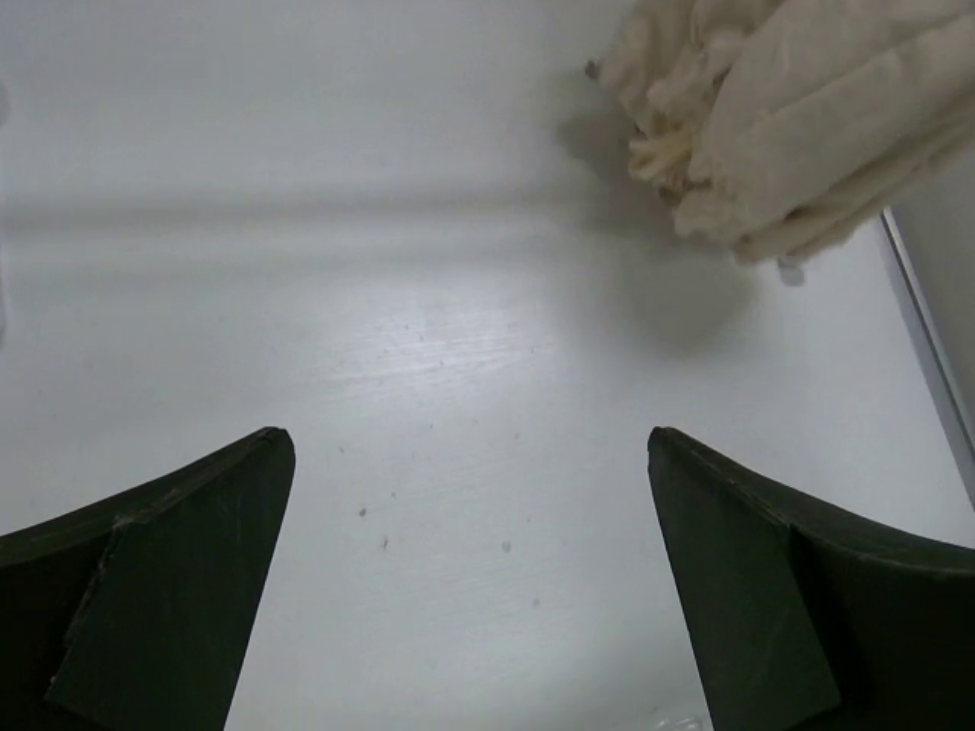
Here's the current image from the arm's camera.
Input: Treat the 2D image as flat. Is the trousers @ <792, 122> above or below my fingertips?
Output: above
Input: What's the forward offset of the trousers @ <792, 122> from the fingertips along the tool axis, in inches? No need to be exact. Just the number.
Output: 10
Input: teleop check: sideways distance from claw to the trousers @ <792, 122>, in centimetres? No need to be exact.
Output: 18 to the right
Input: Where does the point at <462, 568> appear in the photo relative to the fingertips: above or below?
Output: below
